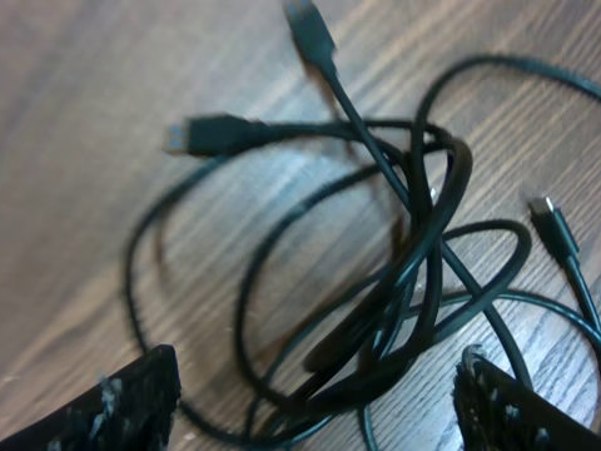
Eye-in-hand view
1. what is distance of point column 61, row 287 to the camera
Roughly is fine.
Relative to the camera, point column 61, row 287 sits at a depth of 20 cm.
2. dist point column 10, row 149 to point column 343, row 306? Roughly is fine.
Straight-line distance, point column 10, row 149 to point column 343, row 306: 17 cm.
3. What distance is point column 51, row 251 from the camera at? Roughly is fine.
Measured from the camera, point column 51, row 251 is 20 cm away.
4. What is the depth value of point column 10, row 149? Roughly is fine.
The z-distance from the camera to point column 10, row 149 is 20 cm.
